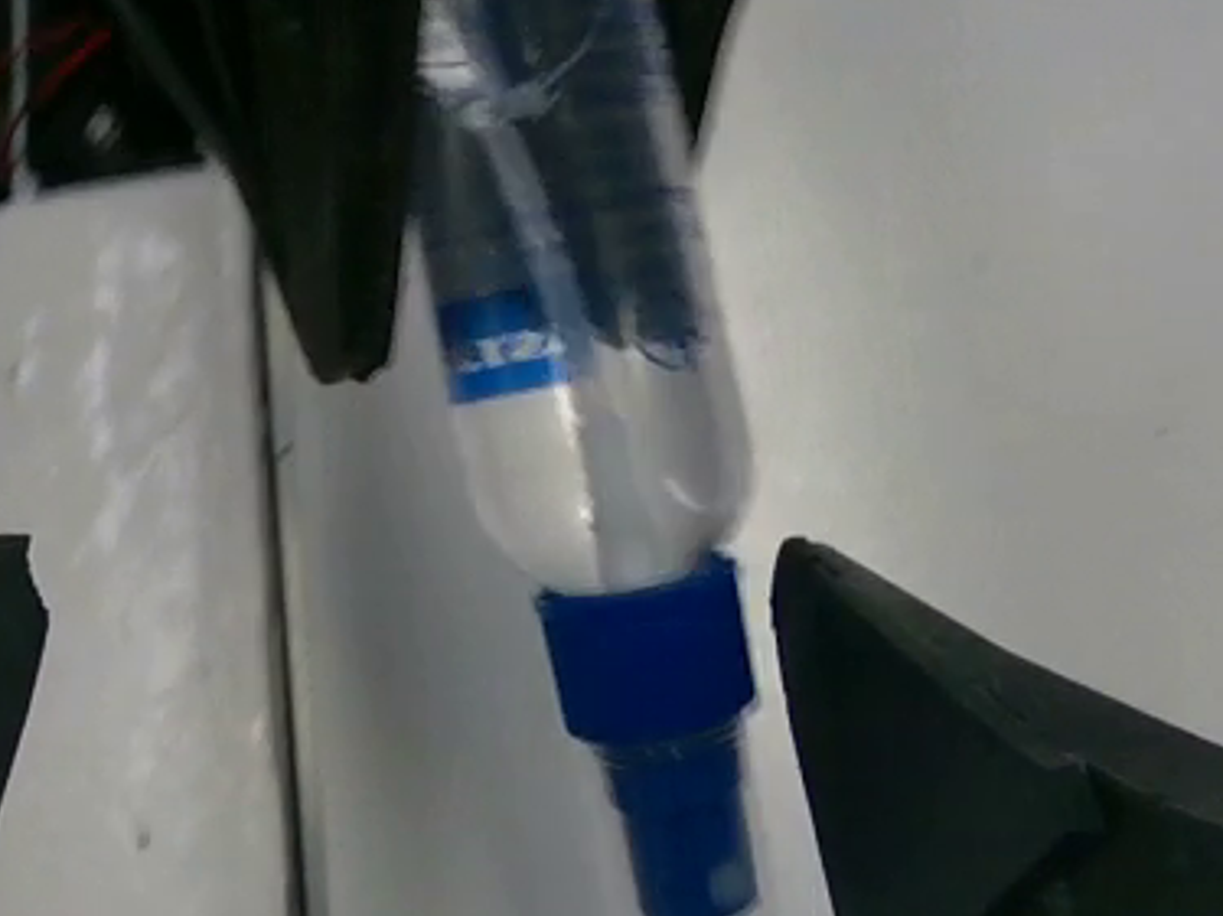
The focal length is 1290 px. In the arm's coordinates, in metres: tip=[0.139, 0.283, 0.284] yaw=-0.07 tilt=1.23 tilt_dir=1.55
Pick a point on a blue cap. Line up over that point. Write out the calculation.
Blue cap: pixel (653, 660)
Spot straight below the gripper: (558, 766)
Error right in the picture: about 0.029 m
Error up in the picture: about -0.013 m (measured parallel to the ground, though from here the point appears above the landing spot)
Picture right, in the arm's axes = (cos(yaw), sin(yaw)) = (cos(-0.07), sin(-0.07)) = (0.998, -0.070)
Picture up, in the arm's axes = (-sin(yaw), cos(yaw)) = (0.070, 0.998)
Move = error right * picture right + error up * picture up = 0.029 * (0.998, -0.070) + (-0.013) * (0.070, 0.998) = (0.028, -0.015) m
Goal = tip + move = (0.139, 0.283) + (0.028, -0.015) = (0.167, 0.268) m
Length of the move = sqrt(0.028^2 + (-0.015)^2) = 0.032 m
Lined up already (within 0.02 m)? 0.032 >= 0.02, so no
